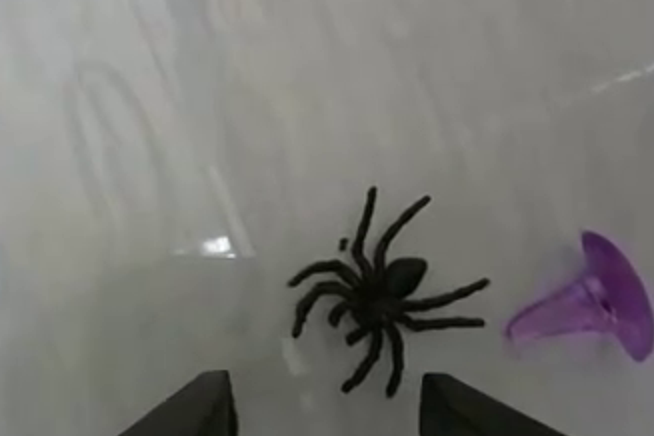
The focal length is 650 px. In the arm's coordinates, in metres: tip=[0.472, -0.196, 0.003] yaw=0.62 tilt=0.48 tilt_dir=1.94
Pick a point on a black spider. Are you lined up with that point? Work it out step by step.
Black spider: at (383, 297)
Where the gripper would land: (327, 401)
Gap right in the picture ≈ 0.009 m
Gap up in the picture ≈ 0.017 m
Picture right, in the arm's axes = (cos(yaw), sin(yaw)) = (cos(0.62), sin(0.62)) = (0.814, 0.581)
Picture up, in the arm's axes = (-sin(yaw), cos(yaw)) = (-0.581, 0.814)
Move = gap right × picture right + gap up × picture up = 0.009 × (0.814, 0.581) + 0.017 × (-0.581, 0.814) = (-0.003, 0.019) m
Goal = tip + move = (0.472, -0.196) + (-0.003, 0.019) = (0.469, -0.177) m
Length of the move = √((-0.003)² + 0.019²) = 0.019 m
Lined up (within 0.02 m)? 0.019 < 0.02, so yes
